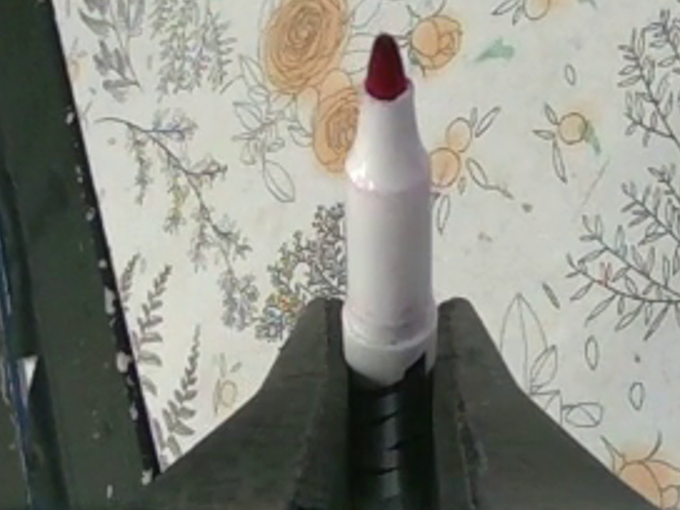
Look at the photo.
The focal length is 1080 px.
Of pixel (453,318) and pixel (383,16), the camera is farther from pixel (383,16).
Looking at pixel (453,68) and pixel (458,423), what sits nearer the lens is pixel (458,423).
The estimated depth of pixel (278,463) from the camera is 9.1 cm.
